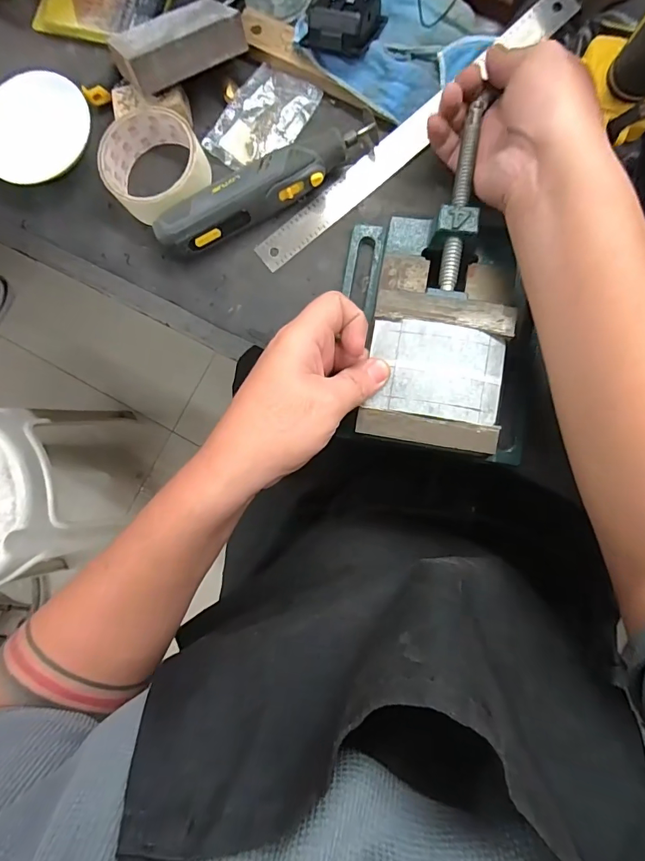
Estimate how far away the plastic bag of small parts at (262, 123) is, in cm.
39.3
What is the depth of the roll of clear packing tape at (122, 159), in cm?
38.2
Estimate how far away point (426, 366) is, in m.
0.312
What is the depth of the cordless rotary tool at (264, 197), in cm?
37.0
